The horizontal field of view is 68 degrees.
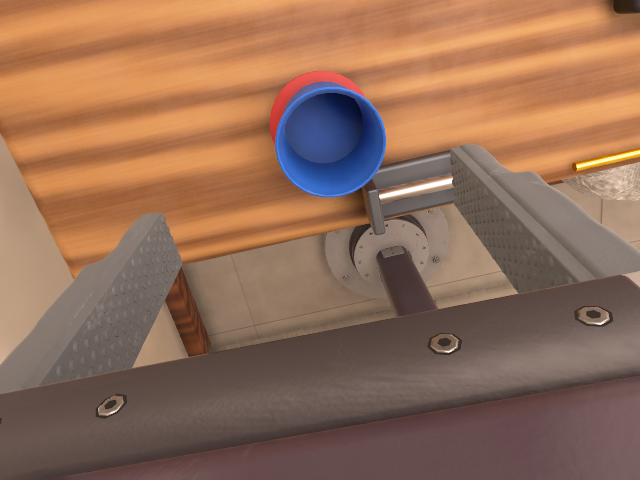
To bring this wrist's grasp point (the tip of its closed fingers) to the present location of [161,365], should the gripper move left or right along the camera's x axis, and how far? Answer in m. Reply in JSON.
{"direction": "left", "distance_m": 0.022}

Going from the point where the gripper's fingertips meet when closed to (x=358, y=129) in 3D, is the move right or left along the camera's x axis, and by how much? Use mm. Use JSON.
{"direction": "right", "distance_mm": 43}

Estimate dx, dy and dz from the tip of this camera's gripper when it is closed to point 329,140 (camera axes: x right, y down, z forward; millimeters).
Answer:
(14, -90, 302)

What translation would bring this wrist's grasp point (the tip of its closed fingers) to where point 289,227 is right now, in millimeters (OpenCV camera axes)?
(-30, -2, 348)

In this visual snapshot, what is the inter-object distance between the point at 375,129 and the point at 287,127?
4.11 inches

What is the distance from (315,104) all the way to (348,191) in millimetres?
109

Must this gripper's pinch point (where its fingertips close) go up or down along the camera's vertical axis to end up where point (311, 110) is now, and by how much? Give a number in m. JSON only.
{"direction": "up", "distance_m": 0.116}

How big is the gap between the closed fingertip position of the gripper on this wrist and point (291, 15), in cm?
32.7

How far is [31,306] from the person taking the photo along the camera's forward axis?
2.557 ft

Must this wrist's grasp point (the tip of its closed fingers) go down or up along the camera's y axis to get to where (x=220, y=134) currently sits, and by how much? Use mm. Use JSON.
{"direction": "up", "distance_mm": 96}

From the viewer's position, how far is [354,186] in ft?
1.38

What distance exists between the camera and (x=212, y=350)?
60.12 inches

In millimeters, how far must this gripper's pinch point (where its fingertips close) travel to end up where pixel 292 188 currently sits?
334

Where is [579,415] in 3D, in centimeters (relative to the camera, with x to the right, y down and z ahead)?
(2.8, 1.9, 5.2)

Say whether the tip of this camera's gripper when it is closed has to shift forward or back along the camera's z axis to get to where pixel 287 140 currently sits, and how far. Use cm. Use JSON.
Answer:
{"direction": "forward", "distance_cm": 29.3}

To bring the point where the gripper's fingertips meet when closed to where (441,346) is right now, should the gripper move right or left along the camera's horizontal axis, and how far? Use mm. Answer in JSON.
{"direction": "right", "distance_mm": 21}

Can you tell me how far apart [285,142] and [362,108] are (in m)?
0.08

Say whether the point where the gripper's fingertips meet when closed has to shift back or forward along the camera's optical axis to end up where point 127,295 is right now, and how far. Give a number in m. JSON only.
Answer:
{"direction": "back", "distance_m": 0.040}

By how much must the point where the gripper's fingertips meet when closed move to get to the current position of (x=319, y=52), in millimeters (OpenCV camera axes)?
(4, -169, 275)

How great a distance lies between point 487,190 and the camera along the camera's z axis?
0.14 metres
